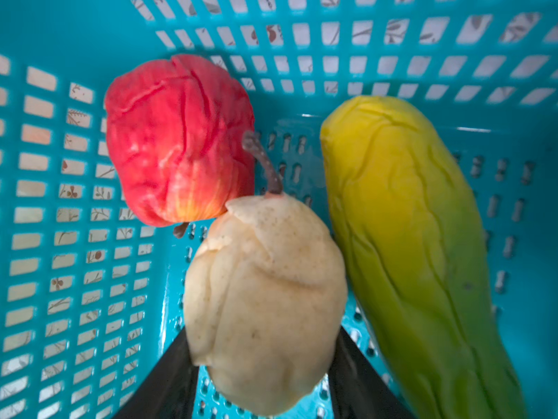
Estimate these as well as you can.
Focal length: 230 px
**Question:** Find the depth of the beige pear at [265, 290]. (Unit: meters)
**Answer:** 0.071

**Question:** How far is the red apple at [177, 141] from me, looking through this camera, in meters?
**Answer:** 0.083

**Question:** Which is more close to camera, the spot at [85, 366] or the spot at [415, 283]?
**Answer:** spot at [415, 283]

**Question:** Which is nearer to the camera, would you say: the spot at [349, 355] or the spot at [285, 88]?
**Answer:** spot at [349, 355]

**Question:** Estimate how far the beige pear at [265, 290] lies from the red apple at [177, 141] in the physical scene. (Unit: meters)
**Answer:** 0.057

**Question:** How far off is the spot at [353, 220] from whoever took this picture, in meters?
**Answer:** 0.081

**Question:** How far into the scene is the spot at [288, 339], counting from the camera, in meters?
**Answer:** 0.070

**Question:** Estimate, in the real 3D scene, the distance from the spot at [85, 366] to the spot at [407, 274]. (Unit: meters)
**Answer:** 0.173

